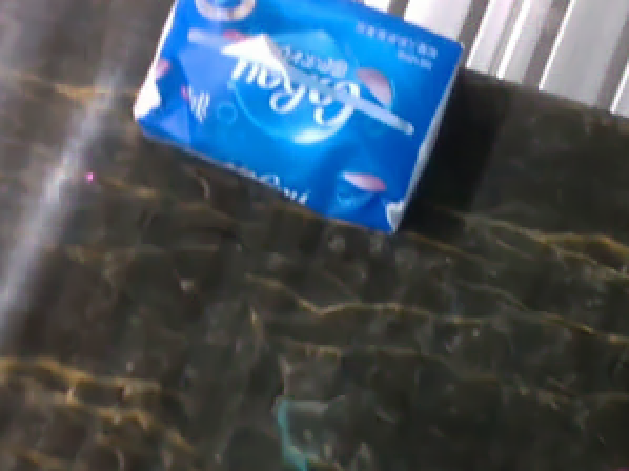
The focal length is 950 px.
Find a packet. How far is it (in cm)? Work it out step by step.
Location: (299, 85)
Edges: (165, 33), (430, 145)
Span in pixels = √((430 - 165)² + (145 - 33)²) = 288 px
Real span ≈ 13.7 cm
Depth = focal length · real span / span in pixels = 950 · 13.7 / 288 = 45.2 cm
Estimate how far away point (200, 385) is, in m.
0.495
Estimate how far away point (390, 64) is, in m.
0.453
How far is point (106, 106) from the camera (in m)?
0.499
